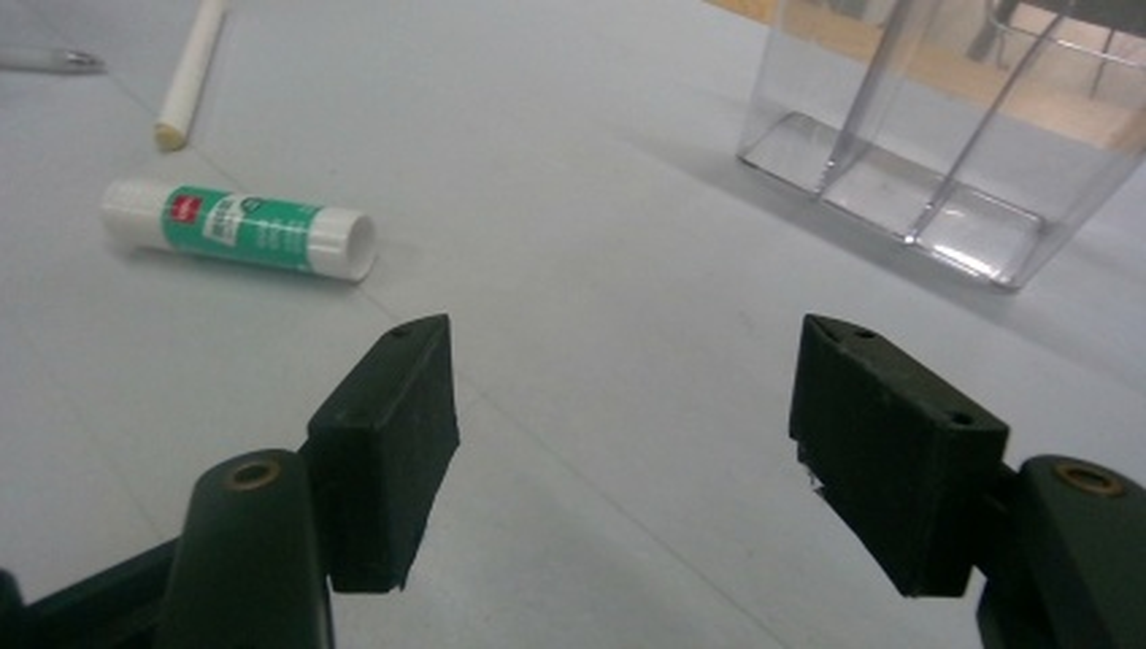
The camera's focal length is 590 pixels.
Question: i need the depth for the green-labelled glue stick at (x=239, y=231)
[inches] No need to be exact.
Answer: It's roughly 8 in from the lens.

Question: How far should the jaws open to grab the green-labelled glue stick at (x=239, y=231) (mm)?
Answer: About 23 mm.

